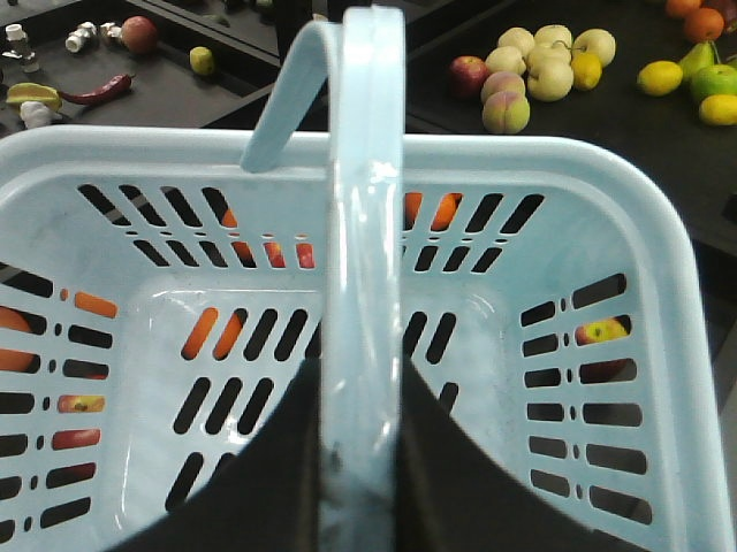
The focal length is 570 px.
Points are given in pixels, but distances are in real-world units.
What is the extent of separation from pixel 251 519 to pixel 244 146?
0.580ft

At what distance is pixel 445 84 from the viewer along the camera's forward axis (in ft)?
3.917

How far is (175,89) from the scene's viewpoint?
1239mm

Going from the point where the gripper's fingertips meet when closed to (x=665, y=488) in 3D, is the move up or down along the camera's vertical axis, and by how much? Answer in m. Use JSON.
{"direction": "down", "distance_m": 0.050}

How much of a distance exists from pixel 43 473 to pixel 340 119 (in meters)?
0.253

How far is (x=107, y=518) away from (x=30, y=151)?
0.196 metres

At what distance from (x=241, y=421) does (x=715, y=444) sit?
228mm

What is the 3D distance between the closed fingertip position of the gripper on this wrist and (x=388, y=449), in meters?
0.032

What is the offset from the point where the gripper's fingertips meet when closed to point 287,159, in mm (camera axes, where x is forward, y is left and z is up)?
(108, 28, 69)

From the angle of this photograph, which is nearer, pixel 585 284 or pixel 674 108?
pixel 585 284

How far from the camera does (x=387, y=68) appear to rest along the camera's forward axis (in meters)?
0.104

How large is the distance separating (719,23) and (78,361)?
4.671 ft

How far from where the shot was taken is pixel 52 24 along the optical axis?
1.396 metres

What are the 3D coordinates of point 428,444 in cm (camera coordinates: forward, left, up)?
(8.3, -1.0, -2.7)

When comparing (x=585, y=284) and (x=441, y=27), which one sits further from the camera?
(x=441, y=27)

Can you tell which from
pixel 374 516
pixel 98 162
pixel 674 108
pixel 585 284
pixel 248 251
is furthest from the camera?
pixel 674 108

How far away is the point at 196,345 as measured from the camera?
33.6 centimetres

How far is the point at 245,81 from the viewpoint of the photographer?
125.6 centimetres

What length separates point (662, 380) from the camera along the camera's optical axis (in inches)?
8.06

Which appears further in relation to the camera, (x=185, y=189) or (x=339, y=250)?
(x=185, y=189)

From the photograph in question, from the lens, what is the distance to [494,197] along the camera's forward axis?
270 mm

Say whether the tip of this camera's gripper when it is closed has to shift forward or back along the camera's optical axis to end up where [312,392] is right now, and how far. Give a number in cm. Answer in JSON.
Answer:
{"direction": "back", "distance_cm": 2.2}

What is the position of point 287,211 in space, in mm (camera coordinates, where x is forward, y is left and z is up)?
(263, 32, 20)

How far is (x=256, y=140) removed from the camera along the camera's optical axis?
207 millimetres

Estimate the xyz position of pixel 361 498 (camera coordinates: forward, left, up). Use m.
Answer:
(0.085, -0.001, -0.036)

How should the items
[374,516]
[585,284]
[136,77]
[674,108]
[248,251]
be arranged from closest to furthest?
[374,516]
[585,284]
[248,251]
[674,108]
[136,77]
